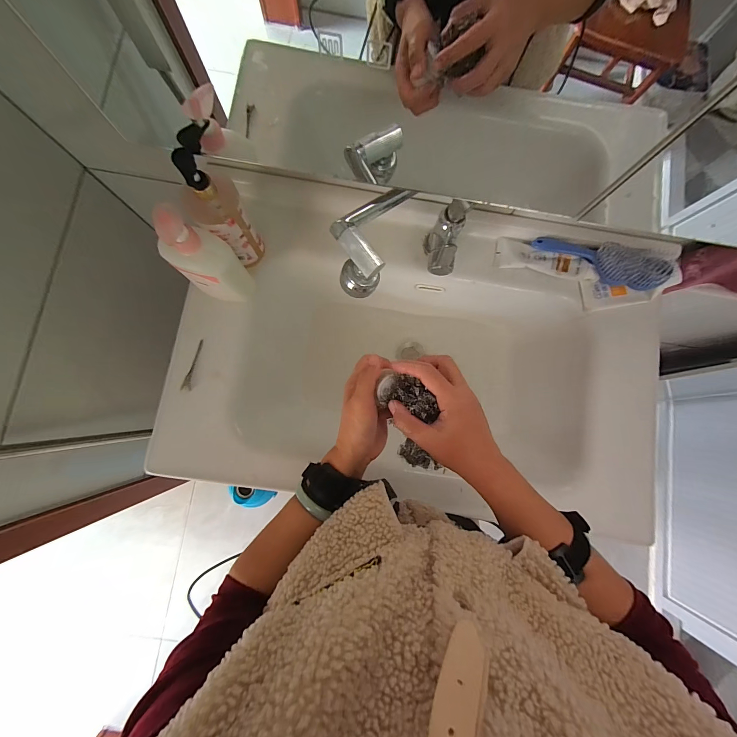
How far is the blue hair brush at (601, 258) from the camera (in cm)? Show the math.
Opposite edges: (530, 244), (674, 272)
Real size parallel to the image plane ~ 24.4 cm
Size in pixels = sqrt((674 - 530)**2 + (272 - 244)**2) = 147 px
Focal length ~ 310 px
Depth = focal length * real size / size in pixels = 310 * 24.4 / 147 = 51.5 cm
